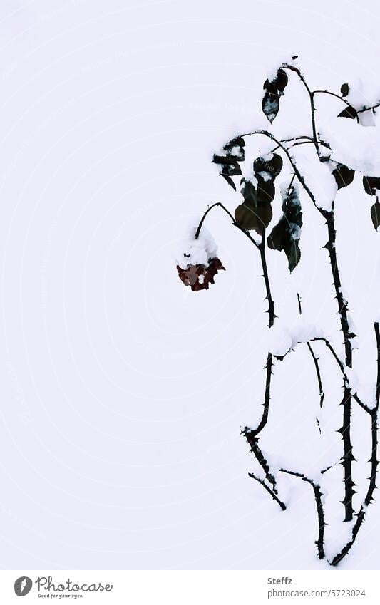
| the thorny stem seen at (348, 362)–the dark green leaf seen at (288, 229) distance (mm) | 160 |
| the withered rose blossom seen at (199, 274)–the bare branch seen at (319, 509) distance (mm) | 297 |
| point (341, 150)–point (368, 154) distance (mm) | 28 |
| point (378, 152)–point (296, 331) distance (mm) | 203 |
